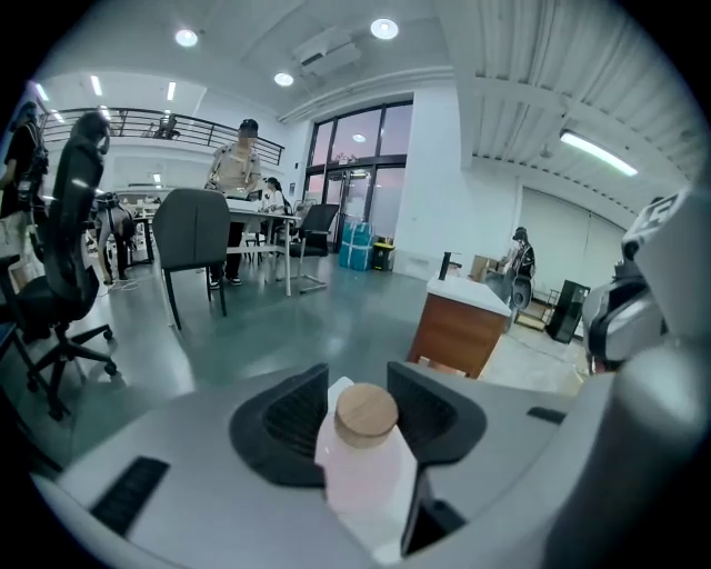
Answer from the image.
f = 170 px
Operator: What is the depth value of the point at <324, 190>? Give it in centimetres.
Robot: 447.7
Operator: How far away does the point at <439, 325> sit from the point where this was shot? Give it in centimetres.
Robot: 72.7
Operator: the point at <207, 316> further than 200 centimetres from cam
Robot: no
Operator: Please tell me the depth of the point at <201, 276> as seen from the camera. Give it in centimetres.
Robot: 156.3
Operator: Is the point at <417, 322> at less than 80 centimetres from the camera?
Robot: no
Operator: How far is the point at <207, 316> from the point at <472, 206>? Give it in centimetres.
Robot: 398.8
